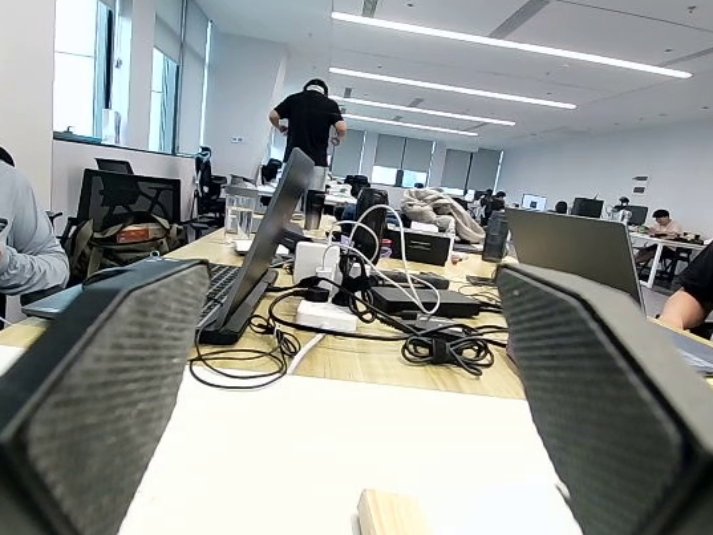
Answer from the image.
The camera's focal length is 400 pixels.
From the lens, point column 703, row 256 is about 115 cm away.
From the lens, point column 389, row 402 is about 41 cm away.
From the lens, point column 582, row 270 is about 71 cm away.
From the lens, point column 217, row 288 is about 68 cm away.
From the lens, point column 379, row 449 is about 34 cm away.
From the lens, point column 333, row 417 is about 37 cm away.
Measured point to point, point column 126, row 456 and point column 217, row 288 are 64 cm apart.
